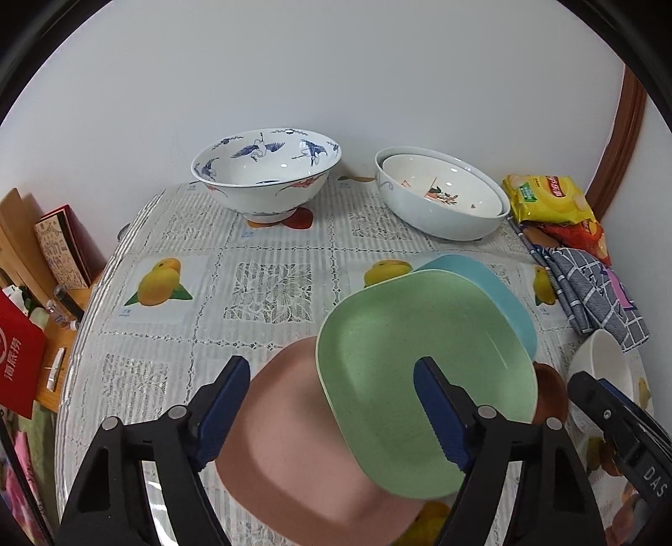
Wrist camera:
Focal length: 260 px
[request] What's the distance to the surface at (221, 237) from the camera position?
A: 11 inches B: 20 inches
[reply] A
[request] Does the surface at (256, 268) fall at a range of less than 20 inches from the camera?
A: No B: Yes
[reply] B
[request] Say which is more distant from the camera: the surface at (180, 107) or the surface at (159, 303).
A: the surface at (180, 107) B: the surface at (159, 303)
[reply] A
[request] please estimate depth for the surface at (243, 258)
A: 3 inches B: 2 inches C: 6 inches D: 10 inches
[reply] D
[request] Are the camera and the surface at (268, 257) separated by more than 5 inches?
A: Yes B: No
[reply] A
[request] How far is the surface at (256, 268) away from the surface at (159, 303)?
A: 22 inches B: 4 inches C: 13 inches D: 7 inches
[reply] B
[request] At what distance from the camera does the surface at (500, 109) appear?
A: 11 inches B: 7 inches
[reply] A
